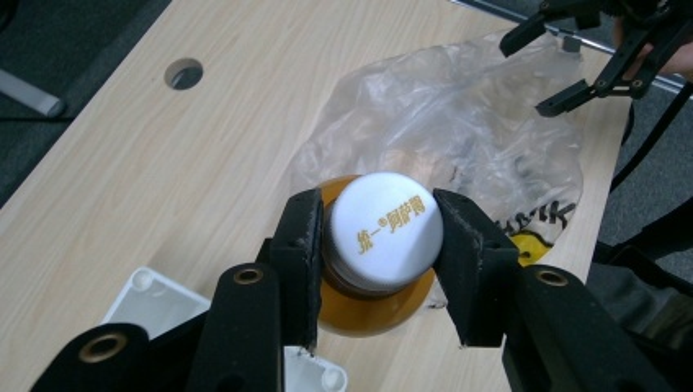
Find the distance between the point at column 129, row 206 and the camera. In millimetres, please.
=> 390 millimetres
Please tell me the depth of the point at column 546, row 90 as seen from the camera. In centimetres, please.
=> 42.4 centimetres
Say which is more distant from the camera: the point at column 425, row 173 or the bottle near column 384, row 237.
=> the point at column 425, row 173
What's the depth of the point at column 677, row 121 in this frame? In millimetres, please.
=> 1129 millimetres
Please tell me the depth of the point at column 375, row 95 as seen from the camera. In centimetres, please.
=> 38.3 centimetres
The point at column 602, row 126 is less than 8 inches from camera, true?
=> nope
